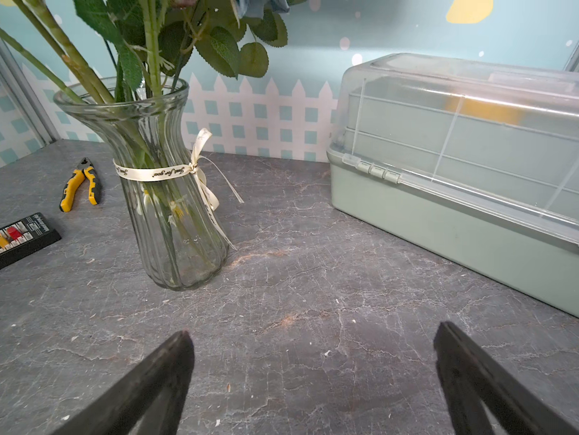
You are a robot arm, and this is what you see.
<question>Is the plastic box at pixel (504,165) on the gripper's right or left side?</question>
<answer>right</answer>
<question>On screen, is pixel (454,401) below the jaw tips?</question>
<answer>yes</answer>
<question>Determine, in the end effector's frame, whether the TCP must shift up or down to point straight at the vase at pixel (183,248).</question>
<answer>down</answer>
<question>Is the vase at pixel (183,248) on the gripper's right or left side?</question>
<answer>left</answer>
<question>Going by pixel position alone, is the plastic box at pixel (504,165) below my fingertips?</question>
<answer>no</answer>
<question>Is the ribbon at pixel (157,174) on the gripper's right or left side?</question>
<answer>left</answer>
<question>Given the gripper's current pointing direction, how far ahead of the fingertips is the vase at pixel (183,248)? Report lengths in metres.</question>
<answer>approximately 0.177 m</answer>
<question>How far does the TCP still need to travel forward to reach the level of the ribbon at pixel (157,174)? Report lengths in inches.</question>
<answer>approximately 6.4 in</answer>
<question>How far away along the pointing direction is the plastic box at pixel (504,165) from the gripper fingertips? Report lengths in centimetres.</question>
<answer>approximately 19.7 cm</answer>
